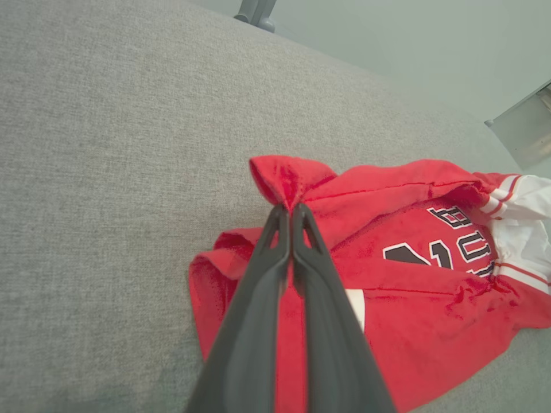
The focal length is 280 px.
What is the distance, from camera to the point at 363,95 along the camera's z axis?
33.9 centimetres

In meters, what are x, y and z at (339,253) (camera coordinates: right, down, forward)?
(0.046, 0.034, 0.200)

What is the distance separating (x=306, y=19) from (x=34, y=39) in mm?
582

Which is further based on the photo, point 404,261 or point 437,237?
point 437,237

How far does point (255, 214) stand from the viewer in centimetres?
18.4

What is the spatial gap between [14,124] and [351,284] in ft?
0.723

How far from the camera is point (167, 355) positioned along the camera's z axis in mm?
134

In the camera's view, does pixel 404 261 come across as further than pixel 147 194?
Yes

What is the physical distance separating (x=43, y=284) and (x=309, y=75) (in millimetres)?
289

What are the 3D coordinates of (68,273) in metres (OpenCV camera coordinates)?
(-0.095, 0.031, 0.129)

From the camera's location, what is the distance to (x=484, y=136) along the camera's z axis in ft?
1.640

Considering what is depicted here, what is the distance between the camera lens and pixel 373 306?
0.643 feet

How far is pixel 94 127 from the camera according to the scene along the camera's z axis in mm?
164

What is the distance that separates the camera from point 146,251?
14.7 cm

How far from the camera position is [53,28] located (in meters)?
0.184

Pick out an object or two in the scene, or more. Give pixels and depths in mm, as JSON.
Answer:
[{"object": "garment", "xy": [431, 299], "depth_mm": 219}]

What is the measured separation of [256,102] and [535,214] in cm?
27.8
